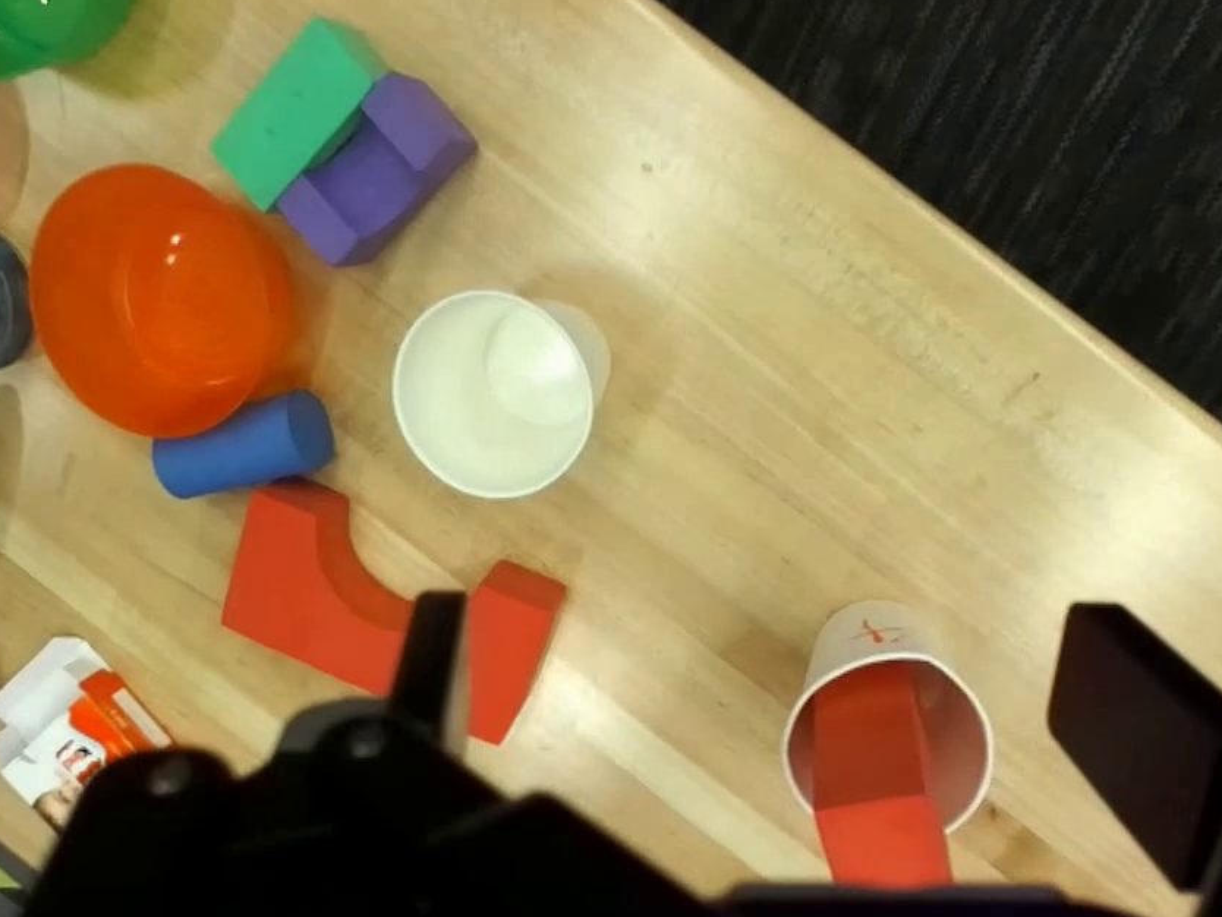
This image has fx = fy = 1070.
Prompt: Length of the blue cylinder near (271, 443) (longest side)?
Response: ~0.083 m

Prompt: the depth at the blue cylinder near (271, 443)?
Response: ~0.486 m

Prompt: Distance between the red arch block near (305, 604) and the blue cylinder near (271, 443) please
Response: ~0.078 m

